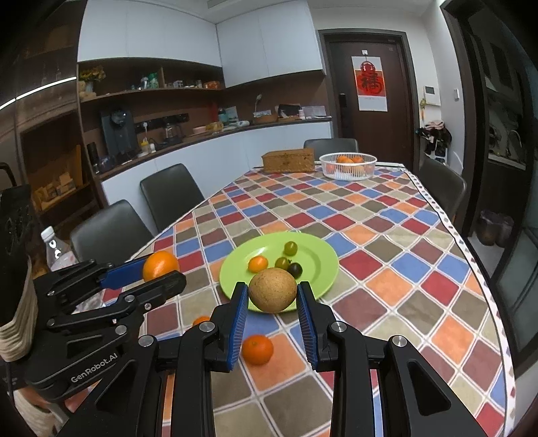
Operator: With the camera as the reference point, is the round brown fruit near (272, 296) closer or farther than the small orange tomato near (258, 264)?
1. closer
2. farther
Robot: 1. closer
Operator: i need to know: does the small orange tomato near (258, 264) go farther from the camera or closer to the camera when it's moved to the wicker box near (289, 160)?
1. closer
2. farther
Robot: 2. farther
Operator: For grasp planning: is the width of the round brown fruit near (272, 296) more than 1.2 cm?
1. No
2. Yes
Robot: 2. Yes
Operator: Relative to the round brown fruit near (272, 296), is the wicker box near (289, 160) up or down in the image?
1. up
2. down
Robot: 1. up
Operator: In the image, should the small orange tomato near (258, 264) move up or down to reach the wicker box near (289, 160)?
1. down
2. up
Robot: 2. up
